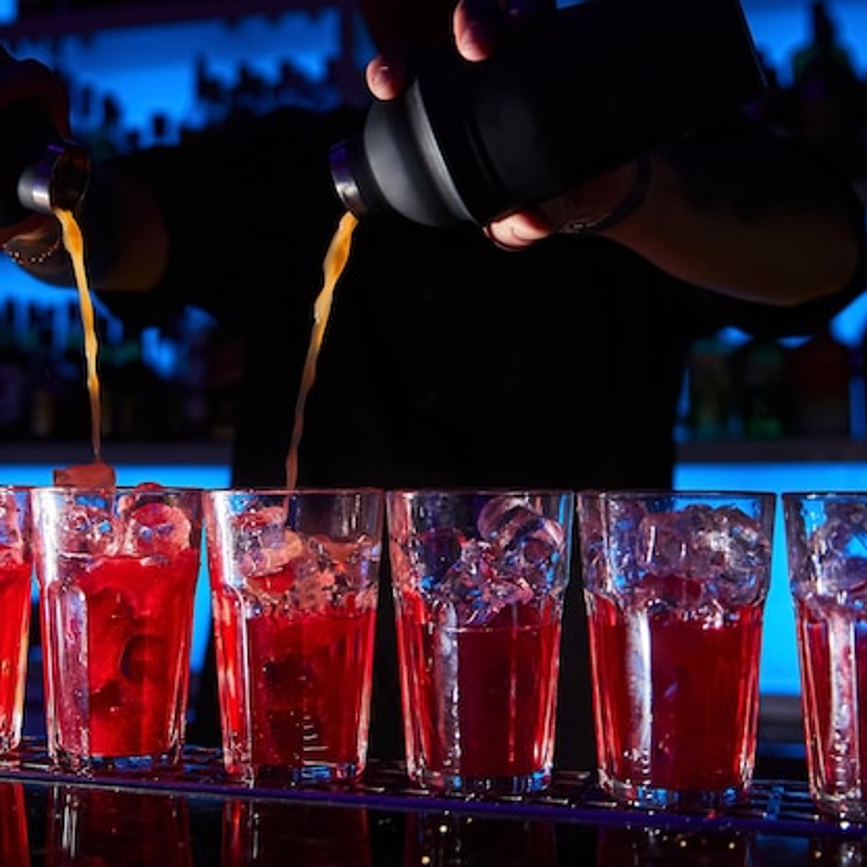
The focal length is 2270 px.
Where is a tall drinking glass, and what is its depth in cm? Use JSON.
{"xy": [674, 641], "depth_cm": 123.0}
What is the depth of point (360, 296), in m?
2.148
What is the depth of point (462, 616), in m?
1.255
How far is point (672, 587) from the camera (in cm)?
122.9
